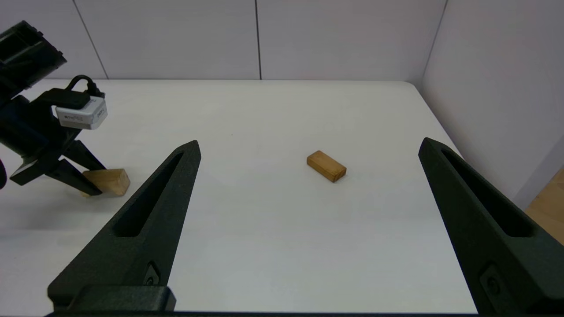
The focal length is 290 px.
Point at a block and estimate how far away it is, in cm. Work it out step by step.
Position in the image: (324, 164)
Edges: (310, 155), (342, 176)
Apparent span = √((342 - 310)² + (176 - 155)²) = 38 px
Actual span ≈ 6.1 cm
Depth = focal length × actual span / apparent span = 290 × 6.1 / 38 = 46.6 cm
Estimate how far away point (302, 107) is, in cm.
60.1
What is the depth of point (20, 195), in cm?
41.1
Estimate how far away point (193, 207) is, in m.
0.39
